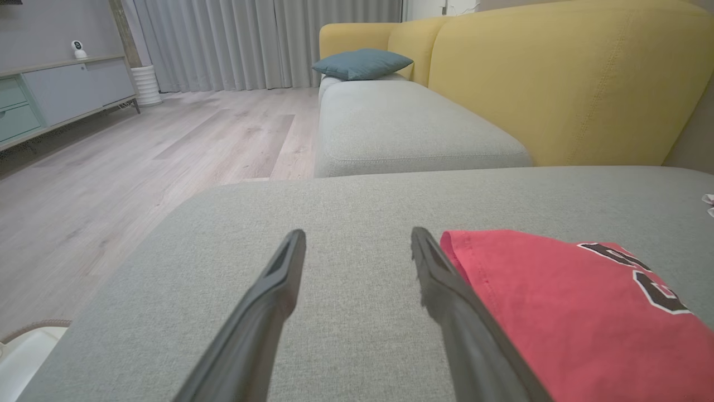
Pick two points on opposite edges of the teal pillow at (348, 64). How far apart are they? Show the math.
True size ≈ 64.5 cm
Endpoints: (312, 66), (412, 61)
Apparent size = √((412 - 312)² + (66 - 61)²) = 100 px
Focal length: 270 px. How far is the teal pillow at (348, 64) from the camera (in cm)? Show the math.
Depth = focal length × true size / apparent size = 270 × 64.5 / 100 = 174.2 cm
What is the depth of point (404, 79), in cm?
165.0
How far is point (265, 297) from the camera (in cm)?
7.3
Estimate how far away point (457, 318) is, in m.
0.070
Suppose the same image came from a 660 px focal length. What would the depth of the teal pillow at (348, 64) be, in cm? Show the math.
Depth = focal length × true size / apparent size = 660 × 64.5 / 100 = 425.7 cm
